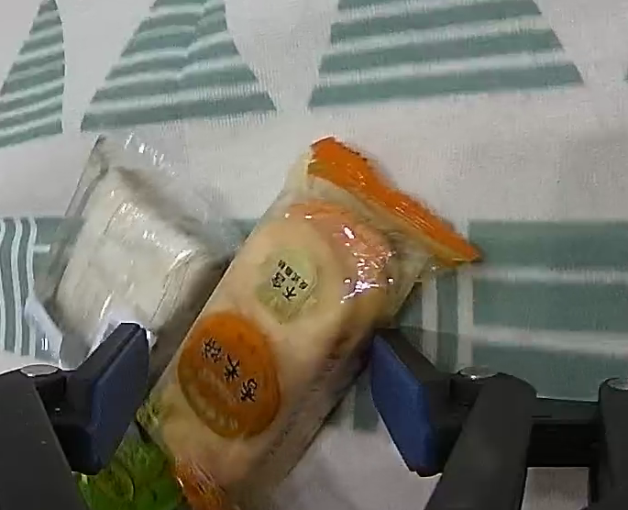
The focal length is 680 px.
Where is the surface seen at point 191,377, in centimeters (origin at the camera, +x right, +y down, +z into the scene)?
(-2.6, 2.7, 14.5)

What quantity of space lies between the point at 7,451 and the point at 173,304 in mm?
81

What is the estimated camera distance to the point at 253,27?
186 mm

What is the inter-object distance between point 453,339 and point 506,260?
0.02 m

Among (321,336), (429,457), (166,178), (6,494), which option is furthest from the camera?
(166,178)

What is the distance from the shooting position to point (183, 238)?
15.7cm

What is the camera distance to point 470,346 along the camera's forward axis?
14.9cm

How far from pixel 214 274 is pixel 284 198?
0.076 ft

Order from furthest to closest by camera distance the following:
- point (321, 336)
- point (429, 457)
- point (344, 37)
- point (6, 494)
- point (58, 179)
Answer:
1. point (58, 179)
2. point (344, 37)
3. point (321, 336)
4. point (429, 457)
5. point (6, 494)

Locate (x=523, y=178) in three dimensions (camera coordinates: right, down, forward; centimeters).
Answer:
(4.6, -1.6, 14.4)

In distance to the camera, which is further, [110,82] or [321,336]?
[110,82]

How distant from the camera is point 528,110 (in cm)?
14.4

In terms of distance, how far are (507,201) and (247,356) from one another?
0.07 meters

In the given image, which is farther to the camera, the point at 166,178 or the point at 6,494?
the point at 166,178

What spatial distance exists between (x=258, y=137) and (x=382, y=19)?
0.05 m

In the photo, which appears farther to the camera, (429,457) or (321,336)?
(321,336)

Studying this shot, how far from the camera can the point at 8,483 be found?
6.6cm

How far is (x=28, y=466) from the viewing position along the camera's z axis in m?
0.07

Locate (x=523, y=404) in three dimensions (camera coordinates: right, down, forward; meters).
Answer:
(0.029, 0.021, 0.091)

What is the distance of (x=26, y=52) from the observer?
245 millimetres

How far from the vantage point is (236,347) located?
0.456ft

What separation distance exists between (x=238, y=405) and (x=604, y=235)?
0.08m

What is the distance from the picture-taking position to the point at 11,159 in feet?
0.80
